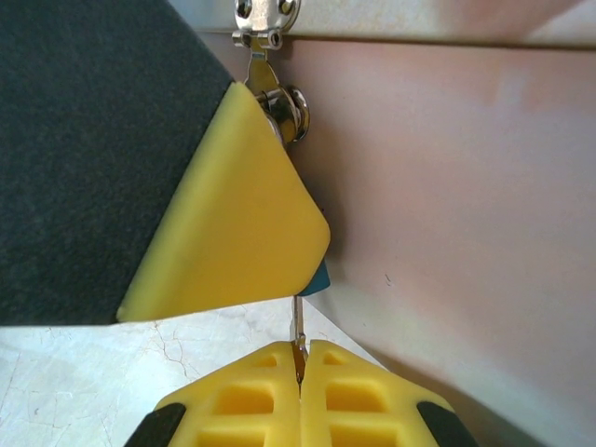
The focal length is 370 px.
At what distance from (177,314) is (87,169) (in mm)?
23

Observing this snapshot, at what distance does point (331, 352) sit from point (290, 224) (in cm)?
3.5

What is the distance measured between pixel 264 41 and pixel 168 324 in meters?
0.214

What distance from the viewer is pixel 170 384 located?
0.214 meters

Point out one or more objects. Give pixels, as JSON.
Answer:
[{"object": "key", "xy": [298, 330]}]

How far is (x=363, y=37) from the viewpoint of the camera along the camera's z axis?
0.200 feet

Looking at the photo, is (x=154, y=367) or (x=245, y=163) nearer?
(x=245, y=163)

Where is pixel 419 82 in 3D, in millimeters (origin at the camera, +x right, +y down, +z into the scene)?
(19, -21, 55)

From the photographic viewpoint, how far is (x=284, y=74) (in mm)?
82

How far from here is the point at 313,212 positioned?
71mm

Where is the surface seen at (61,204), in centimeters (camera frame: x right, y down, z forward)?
(-2.7, -0.2, 4.3)

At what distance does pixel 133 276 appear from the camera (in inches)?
1.91

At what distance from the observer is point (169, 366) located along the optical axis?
223 millimetres

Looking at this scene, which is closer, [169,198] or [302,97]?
[169,198]

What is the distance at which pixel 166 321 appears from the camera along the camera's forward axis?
0.249m

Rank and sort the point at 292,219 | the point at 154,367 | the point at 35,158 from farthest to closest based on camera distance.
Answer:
the point at 154,367 > the point at 292,219 > the point at 35,158

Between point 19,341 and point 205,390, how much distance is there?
12.94 inches

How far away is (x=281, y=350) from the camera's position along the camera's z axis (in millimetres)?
85
